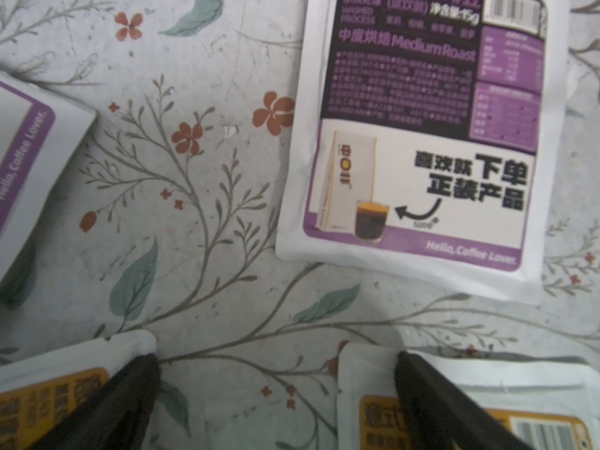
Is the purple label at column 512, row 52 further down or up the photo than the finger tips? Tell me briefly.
The purple label at column 512, row 52 is further up in the photo.

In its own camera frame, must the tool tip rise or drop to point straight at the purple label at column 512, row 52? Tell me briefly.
Up, in its own frame.

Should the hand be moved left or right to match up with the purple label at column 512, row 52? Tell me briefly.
The purple label at column 512, row 52? right.

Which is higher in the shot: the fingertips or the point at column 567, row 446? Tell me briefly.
In the shot, the fingertips appear higher than the point at column 567, row 446.

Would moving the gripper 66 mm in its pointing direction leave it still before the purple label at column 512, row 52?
nope

